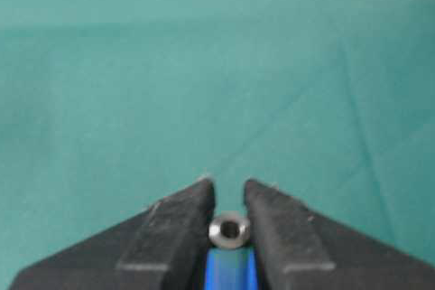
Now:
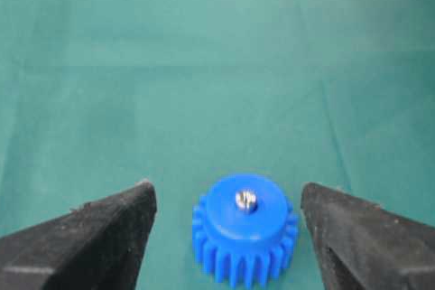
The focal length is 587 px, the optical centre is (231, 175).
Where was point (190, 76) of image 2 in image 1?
[142, 41]
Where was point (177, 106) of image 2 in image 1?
[120, 94]
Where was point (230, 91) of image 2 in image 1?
[202, 67]
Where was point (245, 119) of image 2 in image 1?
[224, 115]
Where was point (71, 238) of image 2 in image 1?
on the gripper
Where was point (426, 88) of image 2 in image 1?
out of view
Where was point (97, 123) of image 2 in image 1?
out of view
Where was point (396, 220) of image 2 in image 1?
on the gripper
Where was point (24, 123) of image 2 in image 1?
out of view
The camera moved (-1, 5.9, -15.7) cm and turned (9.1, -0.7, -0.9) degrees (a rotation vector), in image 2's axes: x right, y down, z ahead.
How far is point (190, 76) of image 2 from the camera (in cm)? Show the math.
In image 1: (142, 41)
Lens distortion: small
With the camera's turn undone = (142, 41) rotated by (-9.1, 0.7, 0.9) degrees = (153, 135)
Disparity in y = 135 - 76 = 59 px
Pixels from centre = 135 - 175 = -40 px
Depth = (focal length * move down - pixels from centre * move ahead) / disparity = (587 * 5.9 - (-40) * (-15.7)) / 59 = (3463.3 - 628) / 59 = 2835.3 / 59 = 48.1 cm
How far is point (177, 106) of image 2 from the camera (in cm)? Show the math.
In image 1: (120, 94)
Lens distortion: small
With the camera's turn undone = (120, 94) rotated by (-9.1, 0.7, 0.9) degrees = (129, 186)
Disparity in y = 186 - 106 = 80 px
Pixels from centre = 186 - 175 = 11 px
Depth = (focal length * move down - pixels from centre * move ahead) / disparity = (587 * 5.9 - 11 * (-15.7)) / 80 = (3463.3 - (-172.7)) / 80 = 3636 / 80 = 45.5 cm
